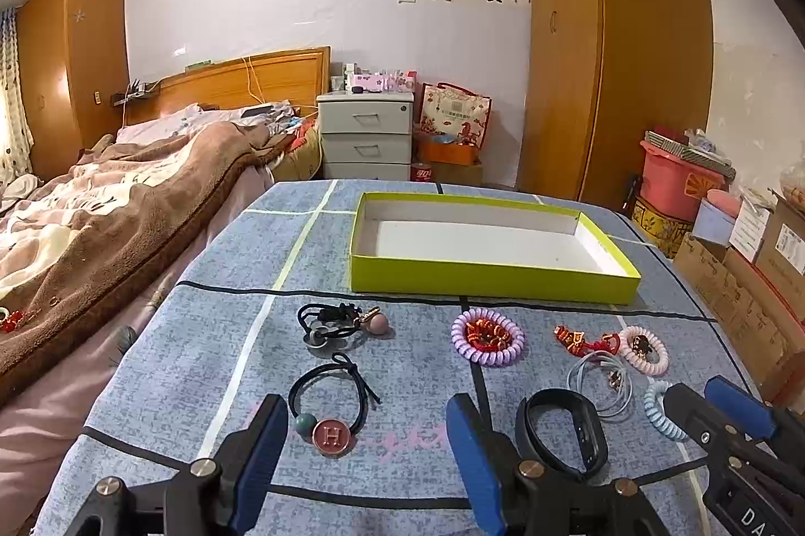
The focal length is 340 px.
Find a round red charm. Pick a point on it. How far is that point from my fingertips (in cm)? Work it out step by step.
Where the fingertips would meet: at (364, 401), depth ≈ 13.1 cm
Round red charm: at (331, 438), depth ≈ 17.1 cm
Ahead = object depth - fingertip depth = 17.1 - 13.1 = 4.0 cm
Right of the fingertips ≈ -1.7 cm
Down from the fingertips ≈ 3.1 cm
Distance = sqrt(ahead^2 + right^2 + down^2) = sqrt(4.0^2 + (-1.7)^2 + 3.1^2) = 5.3 cm
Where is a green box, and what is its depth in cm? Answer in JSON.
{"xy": [437, 244], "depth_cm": 33.6}
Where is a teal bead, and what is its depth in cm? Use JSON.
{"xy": [307, 422], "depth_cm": 17.6}
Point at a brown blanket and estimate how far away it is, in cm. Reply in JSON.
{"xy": [81, 249], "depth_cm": 45.1}
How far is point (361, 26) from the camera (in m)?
1.31
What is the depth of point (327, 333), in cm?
22.3
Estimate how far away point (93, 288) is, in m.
0.39
